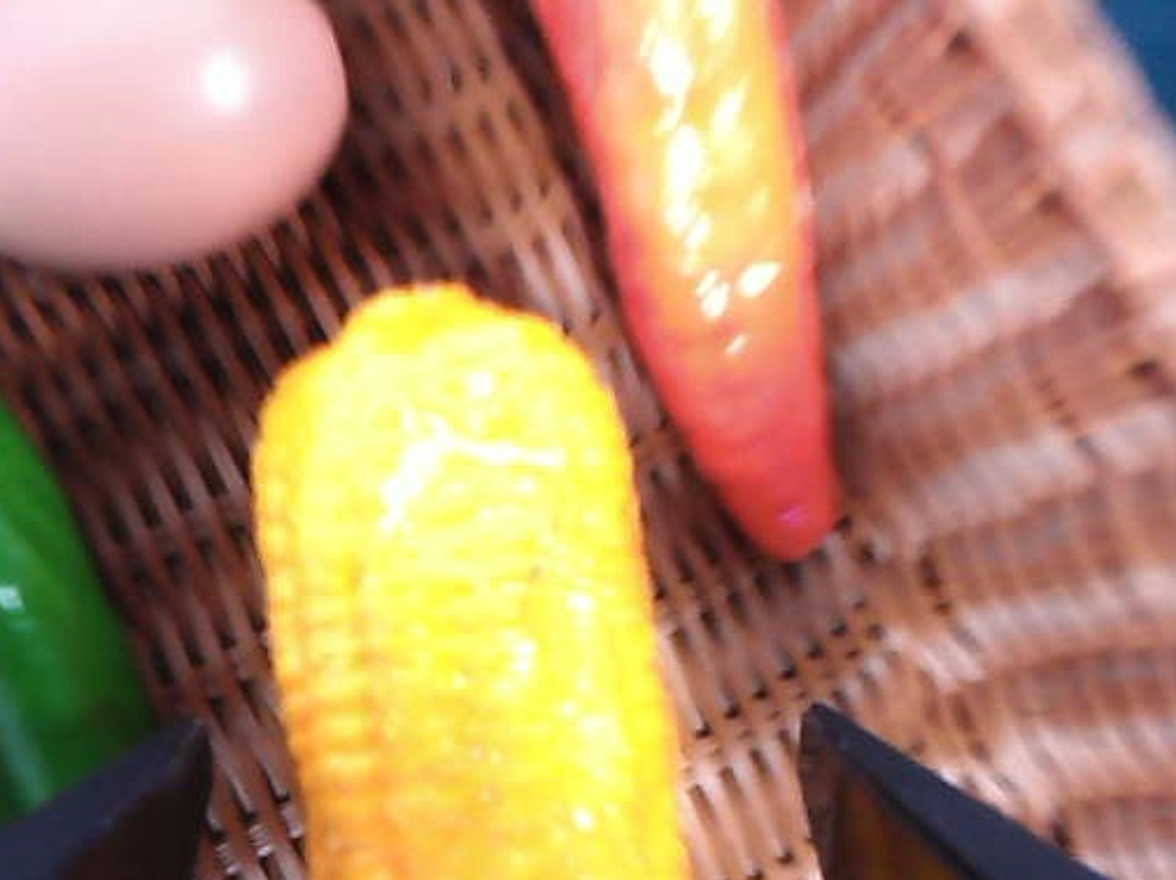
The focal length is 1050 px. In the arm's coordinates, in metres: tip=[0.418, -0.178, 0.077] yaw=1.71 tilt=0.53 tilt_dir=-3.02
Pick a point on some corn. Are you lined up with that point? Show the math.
Corn: pixel (469, 697)
Spot straight below the gripper: (517, 739)
Offset right in the picture ~ -0.005 m
Offset up in the picture ~ 0.005 m
Picture right, in the arm's axes = (cos(yaw), sin(yaw)) = (cos(1.71), sin(1.71)) = (-0.139, 0.990)
Picture up, in the arm's axes = (-sin(yaw), cos(yaw)) = (-0.990, -0.139)
Move = offset right * picture right + offset up * picture up = -0.005 * (-0.139, 0.990) + 0.005 * (-0.990, -0.139) = (-0.004, -0.006) m
Goal = tip + move = (0.418, -0.178) + (-0.004, -0.006) = (0.414, -0.184) m
Length of the move = sqrt((-0.004)**2 + (-0.006)**2) = 0.007 m
Lined up (within 0.02 m)? 0.007 < 0.02, so yes
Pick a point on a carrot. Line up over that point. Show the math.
Carrot: pixel (704, 206)
Spot straight below the gripper: (517, 739)
Offset right in the picture ~ 0.026 m
Offset up in the picture ~ 0.069 m
Picture right, in the arm's axes = (cos(yaw), sin(yaw)) = (cos(1.71), sin(1.71)) = (-0.139, 0.990)
Picture up, in the arm's axes = (-sin(yaw), cos(yaw)) = (-0.990, -0.139)
Move = offset right * picture right + offset up * picture up = 0.026 * (-0.139, 0.990) + 0.069 * (-0.990, -0.139) = (-0.072, 0.016) m
Goal = tip + move = (0.418, -0.178) + (-0.072, 0.016) = (0.346, -0.162) m
Length of the move = sqrt((-0.072)**2 + 0.016**2) = 0.074 m
Already lined up (within 0.02 m)? 0.074 >= 0.02, so no
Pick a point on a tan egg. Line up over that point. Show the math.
Tan egg: pixel (105, 96)
Spot straight below the gripper: (517, 739)
Offset right in the picture ~ -0.052 m
Offset up in the picture ~ 0.081 m
Picture right, in the arm's axes = (cos(yaw), sin(yaw)) = (cos(1.71), sin(1.71)) = (-0.139, 0.990)
Picture up, in the arm's axes = (-sin(yaw), cos(yaw)) = (-0.990, -0.139)
Move = offset right * picture right + offset up * picture up = -0.052 * (-0.139, 0.990) + 0.081 * (-0.990, -0.139) = (-0.073, -0.063) m
Goal = tip + move = (0.418, -0.178) + (-0.073, -0.063) = (0.345, -0.241) m
Length of the move = sqrt((-0.073)**2 + (-0.063)**2) = 0.096 m
Already lined up (within 0.02 m)? 0.096 >= 0.02, so no
